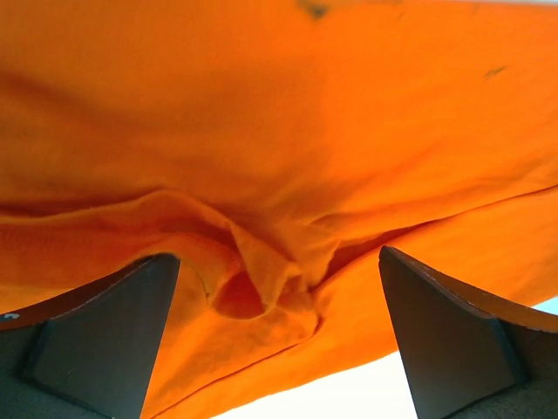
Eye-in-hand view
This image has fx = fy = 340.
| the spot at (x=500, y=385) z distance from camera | 2.7in |
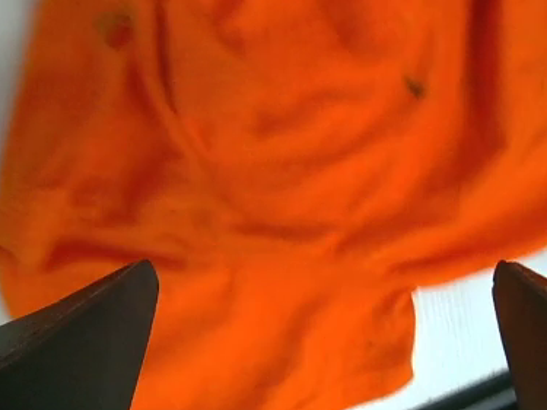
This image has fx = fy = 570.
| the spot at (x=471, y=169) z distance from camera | 10.9in |
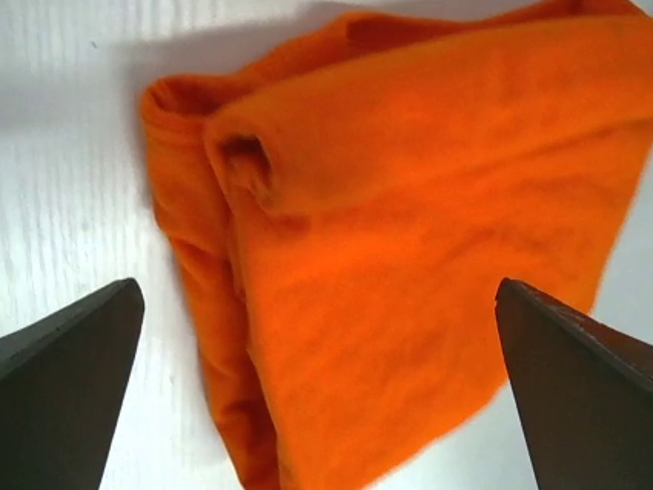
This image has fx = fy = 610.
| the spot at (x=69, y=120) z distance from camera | 7.0in |
